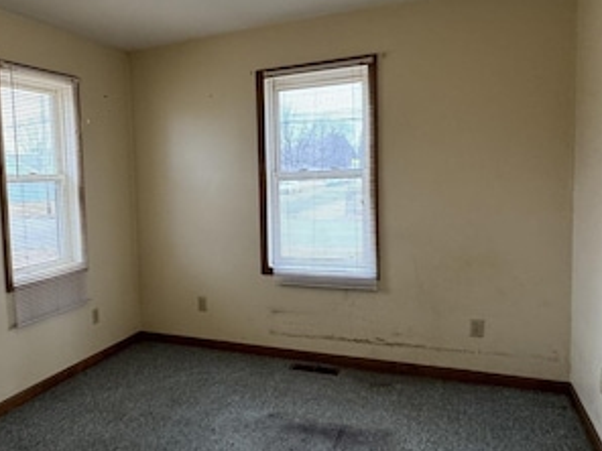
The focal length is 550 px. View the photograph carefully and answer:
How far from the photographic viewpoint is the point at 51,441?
2679 millimetres

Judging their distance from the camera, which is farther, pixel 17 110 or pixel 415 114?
pixel 415 114

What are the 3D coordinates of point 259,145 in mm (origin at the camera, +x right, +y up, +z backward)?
(-341, 586, -3996)

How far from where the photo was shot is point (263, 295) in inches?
163

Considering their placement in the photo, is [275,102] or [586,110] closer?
[586,110]

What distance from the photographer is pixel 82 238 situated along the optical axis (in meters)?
3.69

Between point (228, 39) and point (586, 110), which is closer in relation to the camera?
point (586, 110)

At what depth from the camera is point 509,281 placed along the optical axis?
3.69 meters

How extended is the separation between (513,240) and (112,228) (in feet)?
9.00

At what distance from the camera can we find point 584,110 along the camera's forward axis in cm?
326

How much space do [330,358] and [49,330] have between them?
1972 millimetres

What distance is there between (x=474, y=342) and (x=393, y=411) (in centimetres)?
81

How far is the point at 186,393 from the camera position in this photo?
3.42 meters

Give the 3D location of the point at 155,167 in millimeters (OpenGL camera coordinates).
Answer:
(-1201, 471, -4269)

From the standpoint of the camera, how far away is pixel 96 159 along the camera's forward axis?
12.6ft

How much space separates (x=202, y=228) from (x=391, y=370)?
5.55 feet

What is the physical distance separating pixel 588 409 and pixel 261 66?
2.82 meters

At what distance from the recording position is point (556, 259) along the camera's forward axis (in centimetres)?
361

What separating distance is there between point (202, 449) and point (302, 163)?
82.3 inches

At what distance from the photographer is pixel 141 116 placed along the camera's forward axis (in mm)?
4249

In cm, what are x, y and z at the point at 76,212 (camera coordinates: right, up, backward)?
(-162, 10, -366)
